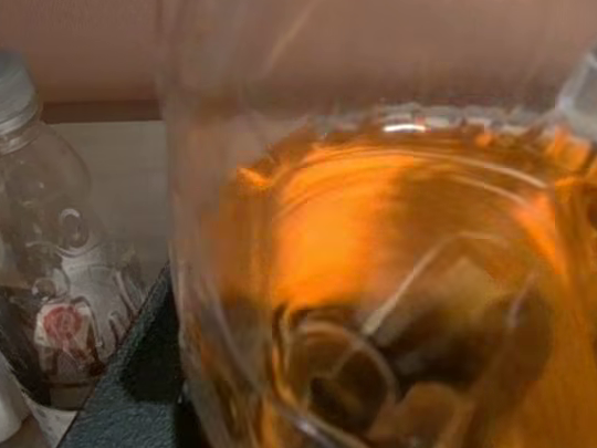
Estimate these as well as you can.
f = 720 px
Measured from the camera, the spot at pixel (161, 194) is thirty-nine centimetres away.
Along the camera's viewing axis, the dark-drink bottle at (21, 224) is twenty-seven centimetres out.
The z-distance from the camera to the spot at pixel (114, 37) is thirty-six centimetres.
The straight-line distance between the dark-drink bottle at (21, 224) and the spot at pixel (152, 49) is thirteen centimetres.
Measured from the camera, the farther of the spot at pixel (152, 49) and the spot at pixel (44, 337) is the spot at pixel (152, 49).
